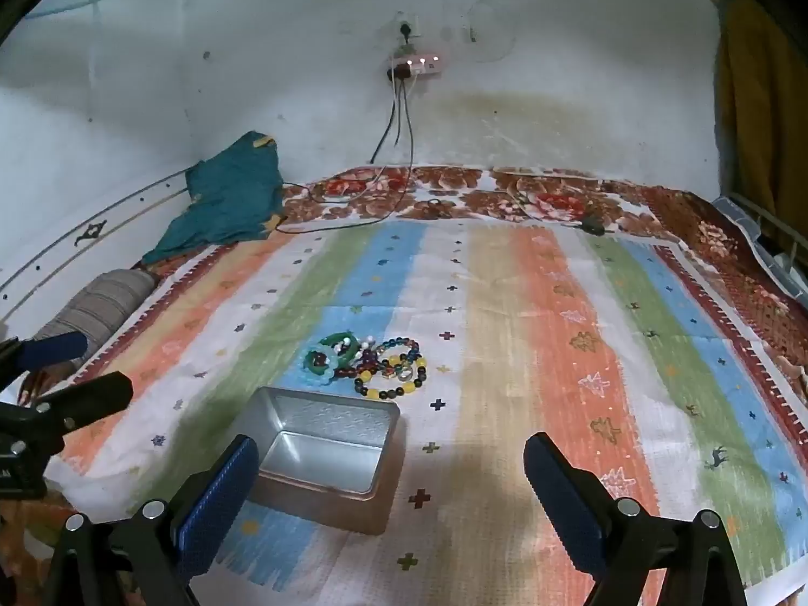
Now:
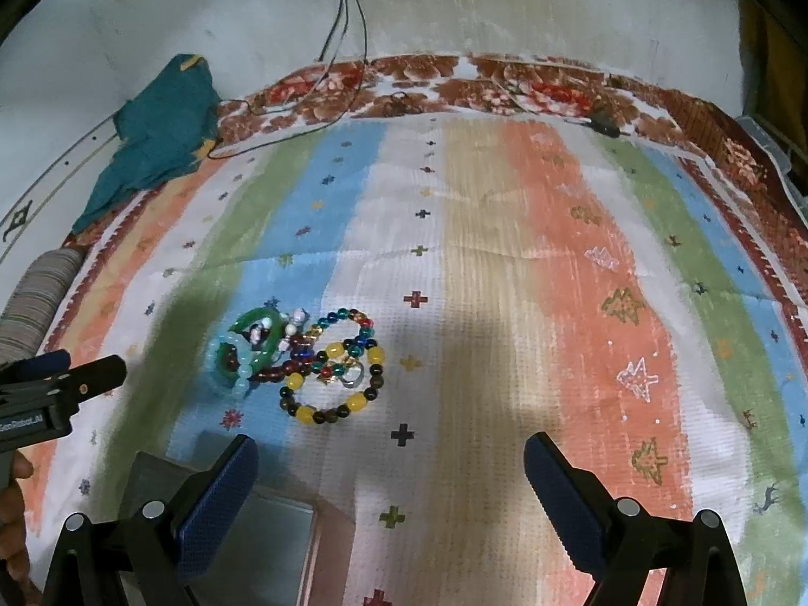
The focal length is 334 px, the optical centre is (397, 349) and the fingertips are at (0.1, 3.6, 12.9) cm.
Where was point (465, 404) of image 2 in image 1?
[478, 390]
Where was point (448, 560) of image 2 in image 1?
[469, 470]
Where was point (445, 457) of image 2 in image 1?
[465, 416]
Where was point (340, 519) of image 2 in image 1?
[396, 448]
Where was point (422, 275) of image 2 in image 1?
[451, 323]
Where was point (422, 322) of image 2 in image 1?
[451, 348]
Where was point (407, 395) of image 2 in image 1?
[441, 385]
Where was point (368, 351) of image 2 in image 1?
[416, 361]
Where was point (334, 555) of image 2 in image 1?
[391, 469]
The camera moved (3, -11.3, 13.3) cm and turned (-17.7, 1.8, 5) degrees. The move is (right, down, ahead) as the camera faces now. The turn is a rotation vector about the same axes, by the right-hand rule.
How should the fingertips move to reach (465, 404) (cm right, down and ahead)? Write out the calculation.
Match in image 1: (478, 390)
Lens distortion: small
With the camera's turn undone = (478, 390) rotated by (17.7, -1.8, -5) degrees = (467, 279)
Parallax in y = 279 - 404 = -125 px
Pixels from centre = 279 - 349 = -70 px
Depth = (focal length × move down - pixels from centre × move ahead) / parallax = (334 × (-11.3) - (-70) × 13.3) / (-125) = (-3774.2 - (-931)) / (-125) = -2843.2 / (-125) = 22.7 cm
Right of the camera ≈ 4.8 cm
Down from the camera ≈ 3.8 cm
From the fingertips = (right, down, depth) - fingertips = (4.8, 3.8, 22.7) - (0.1, 3.6, 12.9) = (4.7, 0.2, 9.8) cm
Would closing now pinch that exact spot? no
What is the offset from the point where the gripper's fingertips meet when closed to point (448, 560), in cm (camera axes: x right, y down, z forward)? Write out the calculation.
Match in image 1: (469, 470)
Lens distortion: too large to triangulate
Depth by eye ≈ 17.2 cm
Right of the camera ≈ 3.1 cm
Down from the camera ≈ 12.8 cm
From the fingertips = (right, down, depth) - fingertips = (3.1, 12.8, 17.2) - (0.1, 3.6, 12.9) = (3.0, 9.2, 4.3) cm
Would closing now pinch that exact spot? no
